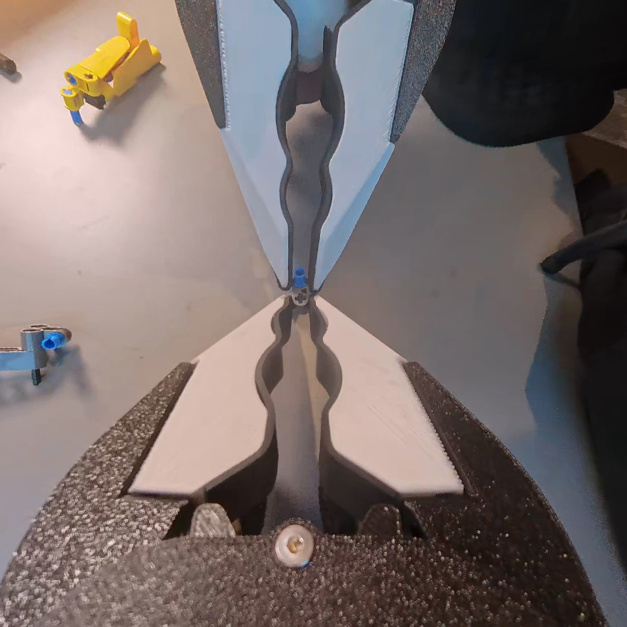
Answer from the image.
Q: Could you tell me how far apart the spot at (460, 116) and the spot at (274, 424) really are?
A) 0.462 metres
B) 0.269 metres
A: B
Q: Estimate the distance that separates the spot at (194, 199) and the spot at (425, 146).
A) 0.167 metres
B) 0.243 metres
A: A
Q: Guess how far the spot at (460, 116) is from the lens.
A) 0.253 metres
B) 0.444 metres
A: A
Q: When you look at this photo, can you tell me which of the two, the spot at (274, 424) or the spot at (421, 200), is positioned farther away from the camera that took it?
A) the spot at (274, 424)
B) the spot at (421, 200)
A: B
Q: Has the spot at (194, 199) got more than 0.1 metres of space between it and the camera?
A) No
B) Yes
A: B
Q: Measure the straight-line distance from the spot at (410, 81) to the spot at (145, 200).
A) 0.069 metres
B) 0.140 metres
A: B
